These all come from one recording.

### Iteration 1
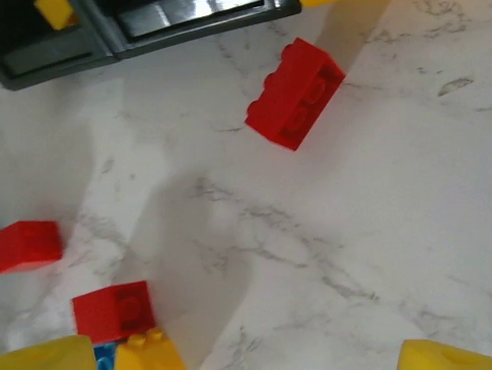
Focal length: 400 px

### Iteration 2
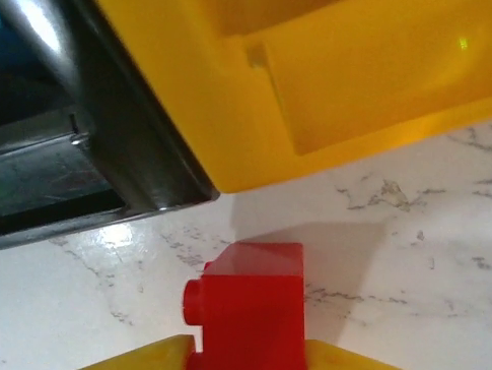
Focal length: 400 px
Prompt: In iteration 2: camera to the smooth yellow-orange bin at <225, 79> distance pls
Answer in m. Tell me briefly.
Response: I'd estimate 0.05 metres.

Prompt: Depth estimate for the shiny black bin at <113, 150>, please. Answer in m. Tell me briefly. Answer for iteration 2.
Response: 0.06 metres.

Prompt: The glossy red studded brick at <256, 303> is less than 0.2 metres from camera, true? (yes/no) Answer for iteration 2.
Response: yes

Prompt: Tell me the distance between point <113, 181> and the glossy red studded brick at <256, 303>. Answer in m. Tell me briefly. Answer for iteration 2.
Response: I get 0.04 metres.

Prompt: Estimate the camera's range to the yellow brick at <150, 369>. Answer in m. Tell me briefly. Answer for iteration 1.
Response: Somewhere near 0.22 metres.

